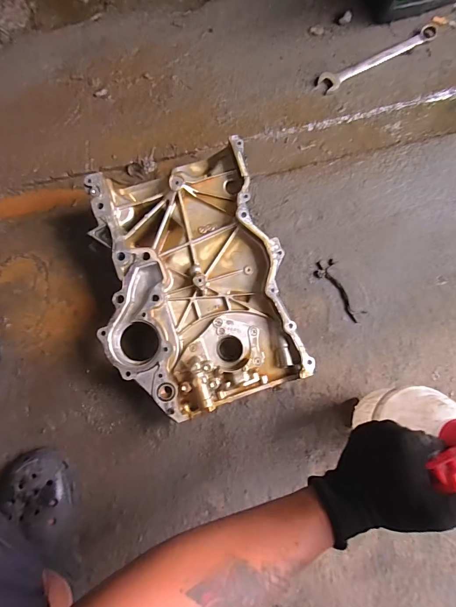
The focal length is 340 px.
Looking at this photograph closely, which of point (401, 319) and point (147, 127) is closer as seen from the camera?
point (401, 319)

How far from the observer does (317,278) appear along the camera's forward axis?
58.5cm

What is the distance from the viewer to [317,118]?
0.64 metres

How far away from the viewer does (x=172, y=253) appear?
0.54 m

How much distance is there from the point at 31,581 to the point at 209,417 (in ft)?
1.02

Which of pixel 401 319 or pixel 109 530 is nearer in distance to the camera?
pixel 109 530

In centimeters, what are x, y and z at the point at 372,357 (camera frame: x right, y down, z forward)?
(24.1, 9.0, 55.9)

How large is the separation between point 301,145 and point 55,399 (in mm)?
627

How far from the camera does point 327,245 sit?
1.953 ft

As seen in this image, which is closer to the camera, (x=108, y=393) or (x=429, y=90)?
(x=108, y=393)

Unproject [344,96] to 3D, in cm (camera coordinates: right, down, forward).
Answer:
(22.5, -40.0, 65.0)

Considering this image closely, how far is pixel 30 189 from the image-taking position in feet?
2.07

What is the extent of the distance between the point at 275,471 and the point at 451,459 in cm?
27.9

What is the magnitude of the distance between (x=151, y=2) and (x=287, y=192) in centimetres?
52.1

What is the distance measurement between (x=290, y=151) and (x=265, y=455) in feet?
1.77

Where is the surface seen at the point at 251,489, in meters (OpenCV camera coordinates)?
(0.035, 0.287, 0.518)

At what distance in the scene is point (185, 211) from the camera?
547 mm

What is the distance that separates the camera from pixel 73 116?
2.102ft

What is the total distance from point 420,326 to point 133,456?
51.6cm

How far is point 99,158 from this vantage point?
630 millimetres

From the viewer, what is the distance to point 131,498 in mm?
518
